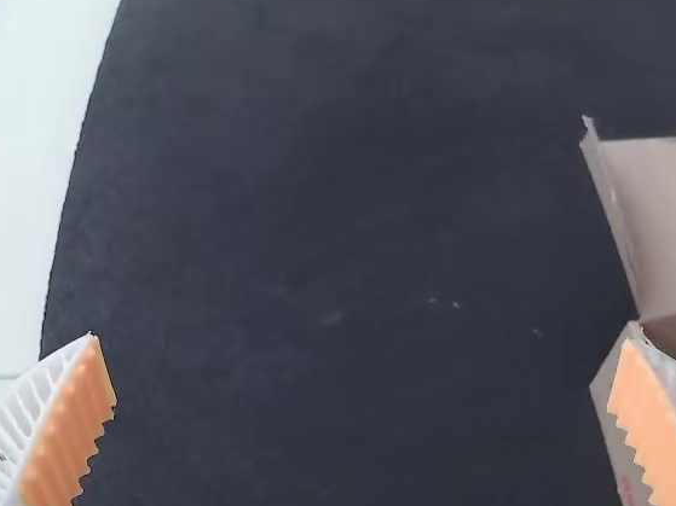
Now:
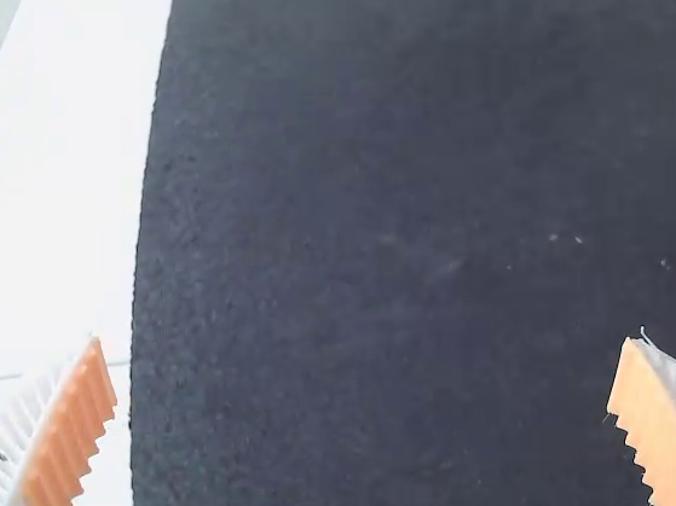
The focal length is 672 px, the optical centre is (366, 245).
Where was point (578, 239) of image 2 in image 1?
[455, 304]
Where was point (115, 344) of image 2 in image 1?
[24, 360]
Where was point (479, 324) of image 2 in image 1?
[358, 370]
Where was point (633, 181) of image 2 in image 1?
[510, 255]
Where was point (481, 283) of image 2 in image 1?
[362, 334]
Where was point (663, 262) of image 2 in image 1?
[533, 327]
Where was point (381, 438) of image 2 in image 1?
[263, 463]
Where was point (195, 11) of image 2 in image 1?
[123, 64]
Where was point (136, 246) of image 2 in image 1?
[49, 273]
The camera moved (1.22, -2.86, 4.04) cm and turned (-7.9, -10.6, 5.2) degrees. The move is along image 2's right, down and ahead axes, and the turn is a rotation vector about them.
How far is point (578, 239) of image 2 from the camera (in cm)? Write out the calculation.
In image 1: (455, 304)
Lens distortion: too large to triangulate
Depth: about 41.1 cm
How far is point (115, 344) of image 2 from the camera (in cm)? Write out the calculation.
In image 1: (24, 360)
Lens distortion: too large to triangulate
Depth: about 44.2 cm
